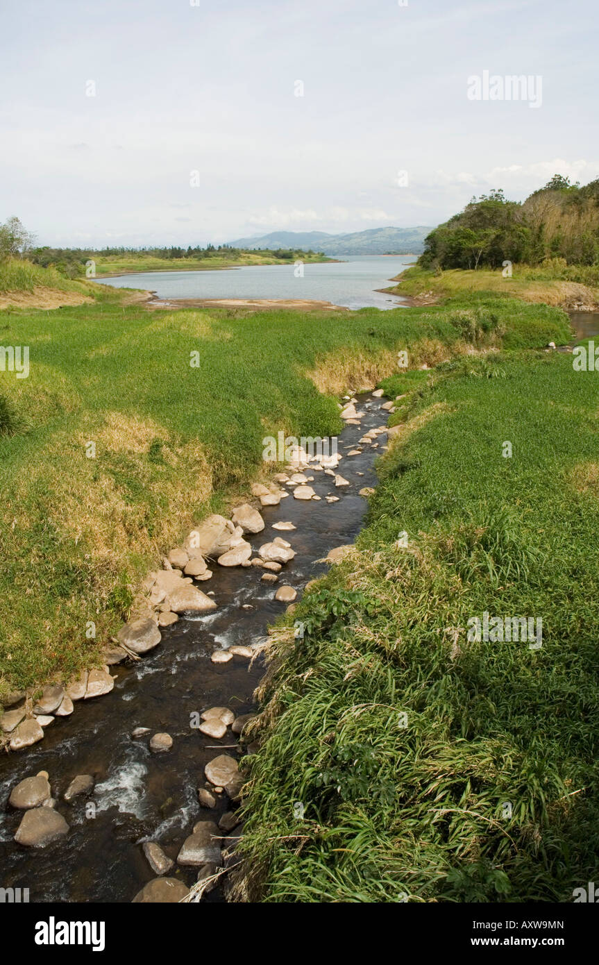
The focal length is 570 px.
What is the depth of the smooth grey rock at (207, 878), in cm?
611.7
